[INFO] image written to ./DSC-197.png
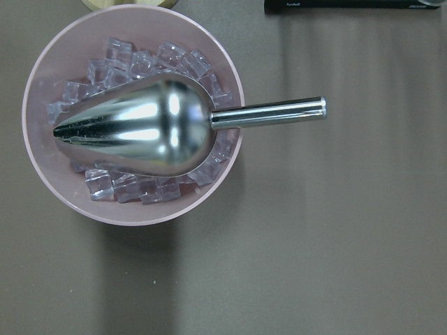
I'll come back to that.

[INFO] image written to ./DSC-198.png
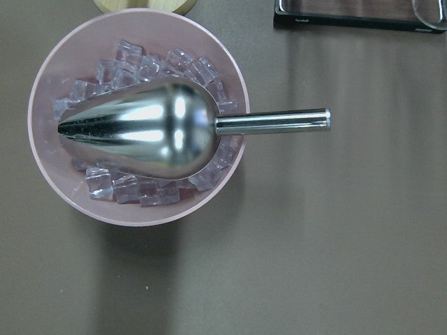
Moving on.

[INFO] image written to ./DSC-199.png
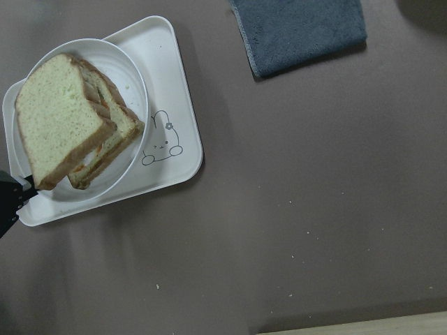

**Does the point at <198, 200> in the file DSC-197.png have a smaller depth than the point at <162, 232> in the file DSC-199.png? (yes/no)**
yes

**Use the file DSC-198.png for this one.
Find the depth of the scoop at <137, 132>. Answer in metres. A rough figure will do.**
0.28

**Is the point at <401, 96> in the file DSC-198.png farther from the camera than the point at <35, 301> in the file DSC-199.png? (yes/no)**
no

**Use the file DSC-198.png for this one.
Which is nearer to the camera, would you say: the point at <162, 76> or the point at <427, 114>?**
point at <162, 76>

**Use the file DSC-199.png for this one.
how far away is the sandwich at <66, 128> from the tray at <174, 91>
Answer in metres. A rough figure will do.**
0.13

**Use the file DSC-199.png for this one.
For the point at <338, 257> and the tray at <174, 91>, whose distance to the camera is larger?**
tray at <174, 91>

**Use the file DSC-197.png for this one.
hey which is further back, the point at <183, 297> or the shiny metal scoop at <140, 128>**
point at <183, 297>

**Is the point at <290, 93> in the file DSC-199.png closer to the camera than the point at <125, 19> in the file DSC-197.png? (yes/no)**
no

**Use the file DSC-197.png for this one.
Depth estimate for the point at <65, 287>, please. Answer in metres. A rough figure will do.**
0.38

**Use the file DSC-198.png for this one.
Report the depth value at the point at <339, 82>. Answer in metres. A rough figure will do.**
0.39

